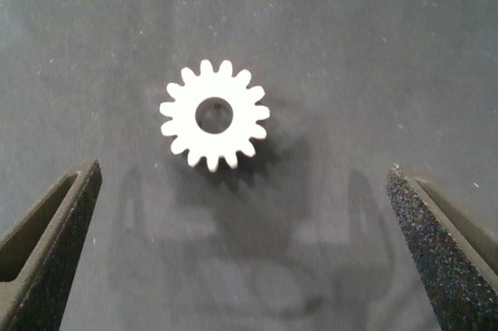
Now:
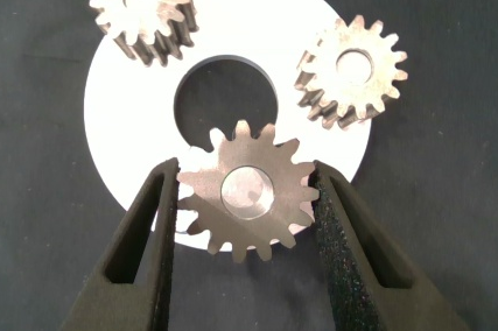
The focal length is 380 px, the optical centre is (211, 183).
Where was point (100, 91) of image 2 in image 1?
out of view
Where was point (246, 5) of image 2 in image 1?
out of view
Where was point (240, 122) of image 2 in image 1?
moved
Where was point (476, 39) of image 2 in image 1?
out of view
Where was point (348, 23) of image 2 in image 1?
out of view
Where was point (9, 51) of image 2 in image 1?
out of view
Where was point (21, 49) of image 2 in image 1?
out of view
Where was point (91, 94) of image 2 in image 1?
out of view
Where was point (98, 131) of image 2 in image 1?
out of view
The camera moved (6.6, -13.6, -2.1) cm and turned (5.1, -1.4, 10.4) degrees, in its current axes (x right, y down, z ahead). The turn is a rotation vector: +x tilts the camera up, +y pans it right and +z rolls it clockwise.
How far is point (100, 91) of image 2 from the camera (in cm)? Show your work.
Match in image 1: out of view, so can't triangulate
Depth by eye ≈ 18.4 cm
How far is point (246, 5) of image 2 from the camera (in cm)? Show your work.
Match in image 1: out of view, so can't triangulate
Depth by eye ≈ 18.2 cm
